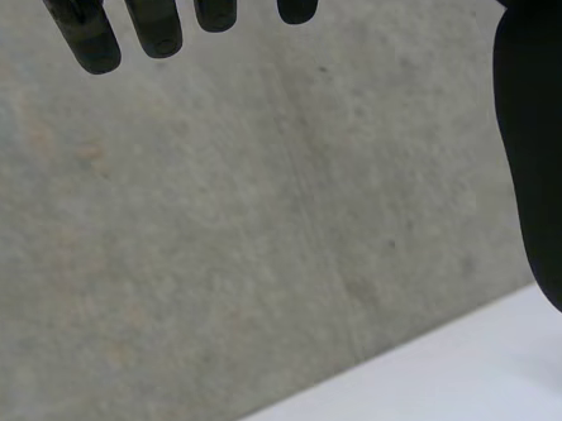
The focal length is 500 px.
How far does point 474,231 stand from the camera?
76.6 centimetres

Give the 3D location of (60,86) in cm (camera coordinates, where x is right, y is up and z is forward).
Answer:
(-26.8, 15.2, 62.2)

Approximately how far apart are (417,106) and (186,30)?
34.4 centimetres

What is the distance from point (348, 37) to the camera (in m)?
0.702

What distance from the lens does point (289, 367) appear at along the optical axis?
0.708 metres

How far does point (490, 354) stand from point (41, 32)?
2.264ft

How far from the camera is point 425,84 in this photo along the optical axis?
73.3 cm

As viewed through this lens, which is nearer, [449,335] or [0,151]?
[0,151]

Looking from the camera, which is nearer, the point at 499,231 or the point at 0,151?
the point at 0,151

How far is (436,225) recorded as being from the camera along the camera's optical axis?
2.462 feet

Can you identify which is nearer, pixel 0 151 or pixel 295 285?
pixel 0 151

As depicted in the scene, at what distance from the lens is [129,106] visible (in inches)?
25.23

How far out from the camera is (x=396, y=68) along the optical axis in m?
0.721

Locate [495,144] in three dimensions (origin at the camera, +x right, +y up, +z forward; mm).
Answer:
(343, 105, 769)

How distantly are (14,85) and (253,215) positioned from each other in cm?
33.0

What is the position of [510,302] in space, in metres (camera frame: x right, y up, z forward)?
(0.359, -0.145, 0.751)

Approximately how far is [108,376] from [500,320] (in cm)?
54.9

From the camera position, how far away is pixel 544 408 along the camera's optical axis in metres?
0.488

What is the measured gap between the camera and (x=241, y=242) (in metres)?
0.683

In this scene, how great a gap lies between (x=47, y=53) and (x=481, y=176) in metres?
0.631

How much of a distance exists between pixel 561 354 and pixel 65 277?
61.4 centimetres
